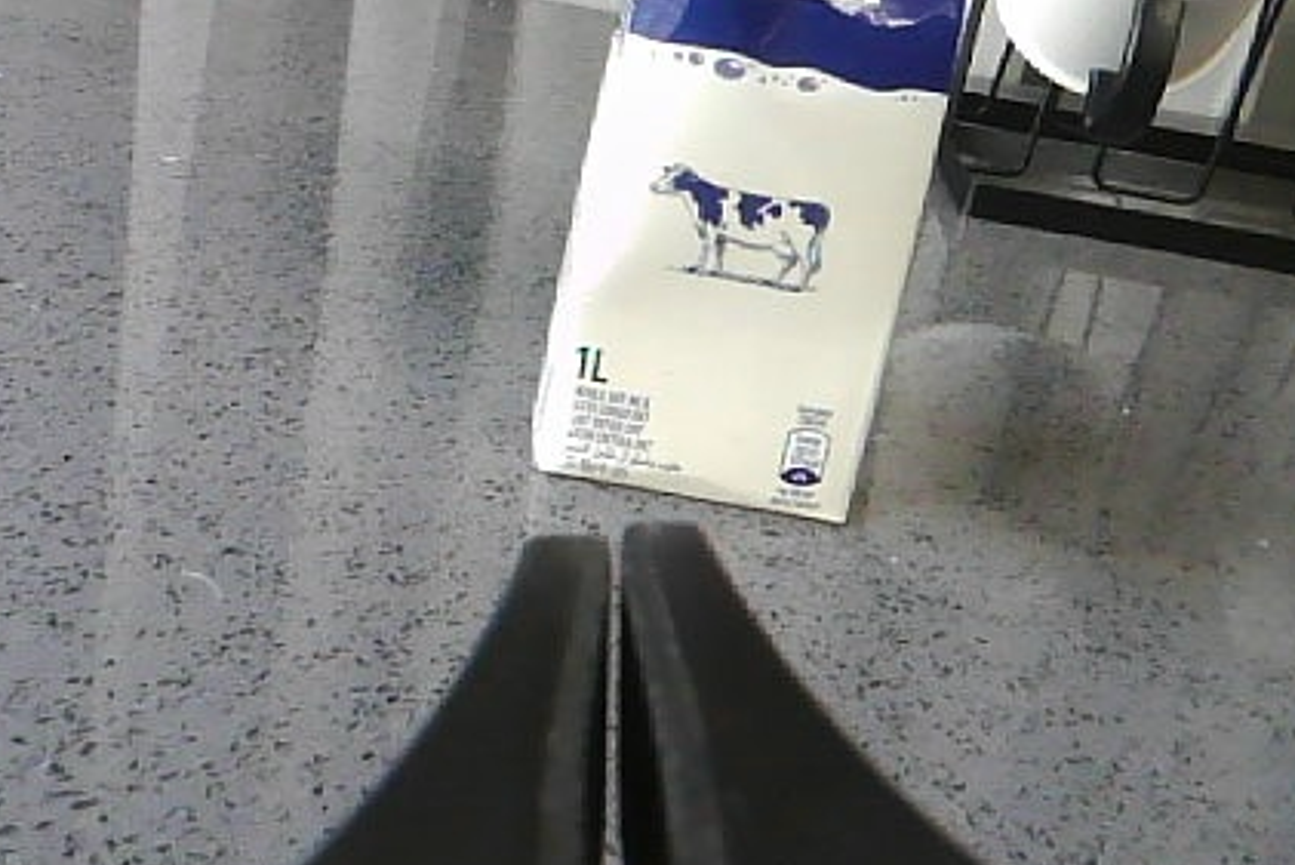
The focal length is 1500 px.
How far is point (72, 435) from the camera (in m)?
0.335
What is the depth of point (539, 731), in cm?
8.4
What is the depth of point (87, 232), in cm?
43.0
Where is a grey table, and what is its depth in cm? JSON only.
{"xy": [69, 349], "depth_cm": 37.0}
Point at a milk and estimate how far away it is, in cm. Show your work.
Pixel: (779, 38)
Edges: (626, 9), (952, 77)
Span in pixels = √((952 − 626)² + (77 − 9)²) = 333 px
True span ≈ 6.8 cm
Distance = focal length × true span ÷ span in pixels = 1500 × 6.8 ÷ 333 = 30.6 cm
